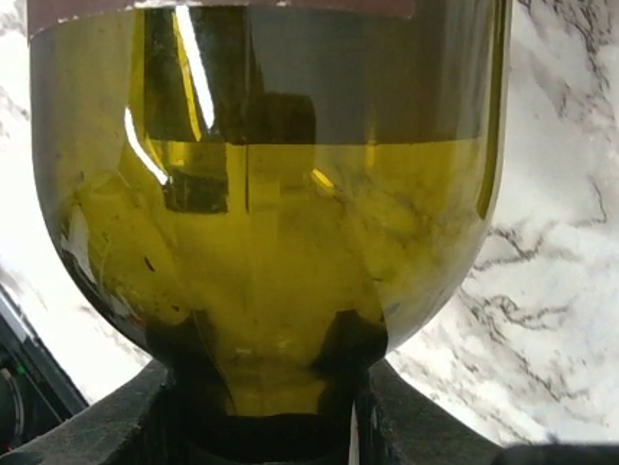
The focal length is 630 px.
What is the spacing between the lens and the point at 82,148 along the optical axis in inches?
3.54

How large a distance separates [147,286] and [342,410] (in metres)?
0.040

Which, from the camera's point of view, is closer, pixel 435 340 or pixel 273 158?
pixel 273 158

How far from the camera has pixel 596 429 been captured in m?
0.232

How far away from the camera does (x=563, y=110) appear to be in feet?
0.764

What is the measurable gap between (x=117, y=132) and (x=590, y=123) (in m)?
0.193

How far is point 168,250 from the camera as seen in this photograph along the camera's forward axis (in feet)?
0.289

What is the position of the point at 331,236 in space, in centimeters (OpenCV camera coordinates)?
(0.3, 0.1, 8.8)

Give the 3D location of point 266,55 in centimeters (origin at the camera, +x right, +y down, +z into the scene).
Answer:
(-0.6, -2.3, 8.1)

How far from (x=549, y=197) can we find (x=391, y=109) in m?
0.169

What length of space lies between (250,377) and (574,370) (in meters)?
0.179

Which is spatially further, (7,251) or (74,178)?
(7,251)

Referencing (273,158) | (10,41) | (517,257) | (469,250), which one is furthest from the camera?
(10,41)

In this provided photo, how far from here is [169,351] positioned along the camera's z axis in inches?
3.85

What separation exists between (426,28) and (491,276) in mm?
174

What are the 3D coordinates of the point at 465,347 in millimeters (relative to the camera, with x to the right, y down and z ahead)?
(63, 46, 251)

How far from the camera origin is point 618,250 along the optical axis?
8.93 inches

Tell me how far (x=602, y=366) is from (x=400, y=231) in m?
0.175

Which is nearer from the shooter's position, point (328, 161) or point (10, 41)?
point (328, 161)

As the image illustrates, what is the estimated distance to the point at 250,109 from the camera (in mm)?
82

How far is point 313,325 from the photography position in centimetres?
9.2

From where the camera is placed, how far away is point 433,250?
0.097 meters

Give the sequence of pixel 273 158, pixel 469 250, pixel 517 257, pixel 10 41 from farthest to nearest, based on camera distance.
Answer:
pixel 10 41 > pixel 517 257 > pixel 469 250 > pixel 273 158
